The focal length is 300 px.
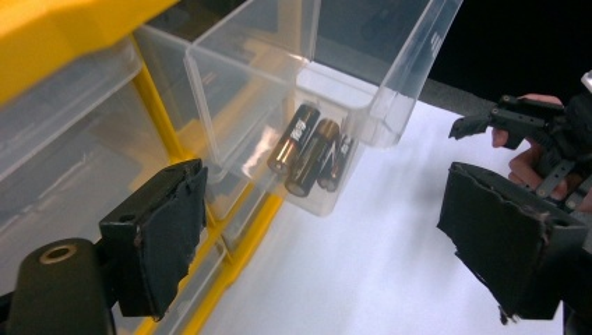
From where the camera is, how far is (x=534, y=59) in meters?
1.109

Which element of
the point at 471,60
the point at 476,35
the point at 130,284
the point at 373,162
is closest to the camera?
the point at 130,284

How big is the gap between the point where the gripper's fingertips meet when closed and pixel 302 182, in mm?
28

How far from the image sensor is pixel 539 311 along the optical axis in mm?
69

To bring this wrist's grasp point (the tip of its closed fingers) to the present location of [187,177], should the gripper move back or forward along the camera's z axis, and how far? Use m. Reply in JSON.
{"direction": "back", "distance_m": 0.025}

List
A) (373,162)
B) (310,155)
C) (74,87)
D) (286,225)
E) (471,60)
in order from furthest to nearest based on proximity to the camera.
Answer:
(471,60) > (373,162) > (286,225) > (310,155) > (74,87)

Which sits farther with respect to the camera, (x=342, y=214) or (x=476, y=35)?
(x=476, y=35)

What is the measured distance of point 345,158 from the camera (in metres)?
0.111

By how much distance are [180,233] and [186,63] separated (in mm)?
64

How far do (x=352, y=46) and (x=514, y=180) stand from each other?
10.68 inches

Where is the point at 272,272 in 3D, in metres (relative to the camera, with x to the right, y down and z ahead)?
(-0.027, 0.121, 0.350)

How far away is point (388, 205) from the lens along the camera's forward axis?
40.5 centimetres

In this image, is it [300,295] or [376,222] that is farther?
[376,222]

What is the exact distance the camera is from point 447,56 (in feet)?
4.091

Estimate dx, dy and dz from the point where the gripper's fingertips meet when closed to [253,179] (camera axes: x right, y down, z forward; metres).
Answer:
(-0.032, -0.001, 0.047)

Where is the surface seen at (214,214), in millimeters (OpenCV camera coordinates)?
(-65, 37, 241)

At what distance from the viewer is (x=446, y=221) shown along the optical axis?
97mm

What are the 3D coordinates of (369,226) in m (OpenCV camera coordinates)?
(0.094, 0.075, 0.387)

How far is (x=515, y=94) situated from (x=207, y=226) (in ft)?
4.686

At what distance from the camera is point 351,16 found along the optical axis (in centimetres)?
19.1

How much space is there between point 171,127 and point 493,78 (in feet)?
4.677

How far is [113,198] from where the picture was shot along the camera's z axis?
0.467 ft

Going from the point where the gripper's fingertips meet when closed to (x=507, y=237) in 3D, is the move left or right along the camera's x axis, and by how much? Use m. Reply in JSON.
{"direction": "right", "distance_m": 0.042}

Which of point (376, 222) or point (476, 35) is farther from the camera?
point (476, 35)

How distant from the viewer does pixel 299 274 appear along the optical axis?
1.148ft

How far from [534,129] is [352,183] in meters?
0.210

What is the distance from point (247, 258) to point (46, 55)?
0.290 metres
